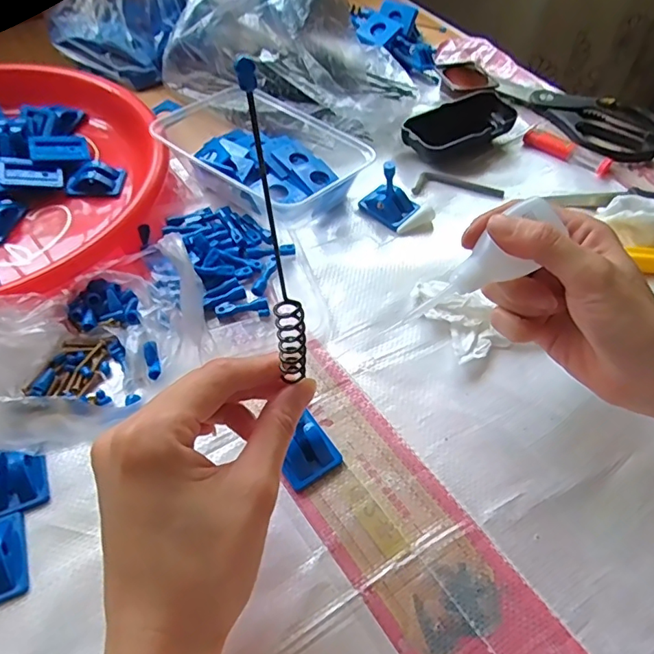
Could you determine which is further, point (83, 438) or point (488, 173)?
point (488, 173)

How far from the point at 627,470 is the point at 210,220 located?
1.140 ft

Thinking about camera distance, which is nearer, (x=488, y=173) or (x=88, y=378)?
(x=88, y=378)

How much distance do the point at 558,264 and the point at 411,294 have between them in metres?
0.132

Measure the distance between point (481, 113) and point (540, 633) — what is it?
1.501 feet

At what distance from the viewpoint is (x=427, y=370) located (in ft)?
1.154

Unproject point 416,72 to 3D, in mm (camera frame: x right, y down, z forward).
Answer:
(100, -281, 583)

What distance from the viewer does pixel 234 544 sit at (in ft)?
0.661

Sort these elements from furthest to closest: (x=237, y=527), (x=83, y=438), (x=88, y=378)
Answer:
(x=88, y=378), (x=83, y=438), (x=237, y=527)

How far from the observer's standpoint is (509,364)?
35.1 cm

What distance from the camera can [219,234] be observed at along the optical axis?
417 millimetres

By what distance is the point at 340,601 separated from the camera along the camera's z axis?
26.4 cm

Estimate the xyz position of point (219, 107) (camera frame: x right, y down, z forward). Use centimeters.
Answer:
(-10.3, -21.4, 52.5)

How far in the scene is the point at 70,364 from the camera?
1.163 ft

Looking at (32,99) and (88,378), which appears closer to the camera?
(88,378)

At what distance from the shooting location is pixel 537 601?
0.259 m

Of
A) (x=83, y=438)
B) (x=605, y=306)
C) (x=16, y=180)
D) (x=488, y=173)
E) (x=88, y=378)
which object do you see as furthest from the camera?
(x=488, y=173)

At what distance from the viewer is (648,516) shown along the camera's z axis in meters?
0.290

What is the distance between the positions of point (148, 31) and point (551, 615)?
612 millimetres

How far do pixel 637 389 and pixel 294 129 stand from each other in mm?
369

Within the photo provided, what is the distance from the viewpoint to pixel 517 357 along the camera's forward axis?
1.160ft

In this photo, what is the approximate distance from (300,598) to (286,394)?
111mm

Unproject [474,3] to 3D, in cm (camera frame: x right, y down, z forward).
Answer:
(31.5, -68.3, 111.3)
